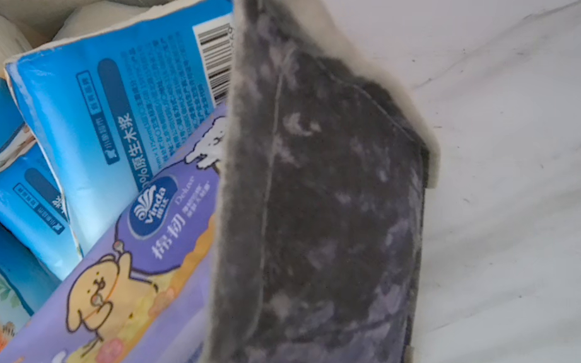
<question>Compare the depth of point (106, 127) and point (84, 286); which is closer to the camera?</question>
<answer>point (84, 286)</answer>
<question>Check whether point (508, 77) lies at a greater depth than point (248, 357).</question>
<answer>yes</answer>
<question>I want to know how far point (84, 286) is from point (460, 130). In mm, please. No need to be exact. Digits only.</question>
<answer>318</answer>
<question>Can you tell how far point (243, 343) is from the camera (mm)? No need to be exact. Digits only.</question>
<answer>93</answer>
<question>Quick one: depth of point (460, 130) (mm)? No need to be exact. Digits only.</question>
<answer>365</answer>
